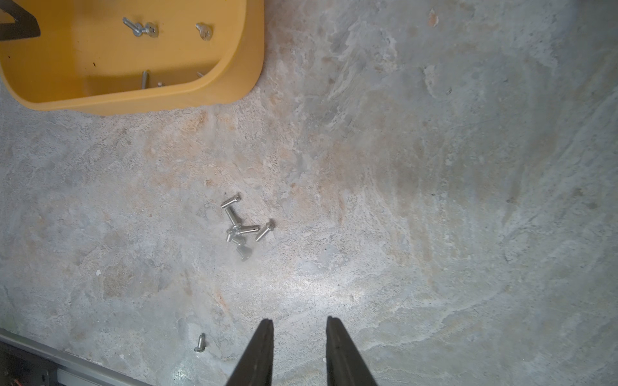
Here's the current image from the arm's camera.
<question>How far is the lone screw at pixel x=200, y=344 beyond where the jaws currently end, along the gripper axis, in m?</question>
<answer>0.101</answer>
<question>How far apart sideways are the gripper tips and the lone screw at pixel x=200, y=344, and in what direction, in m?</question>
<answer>0.122 left</answer>
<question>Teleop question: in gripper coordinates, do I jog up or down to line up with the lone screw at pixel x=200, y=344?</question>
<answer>down</answer>
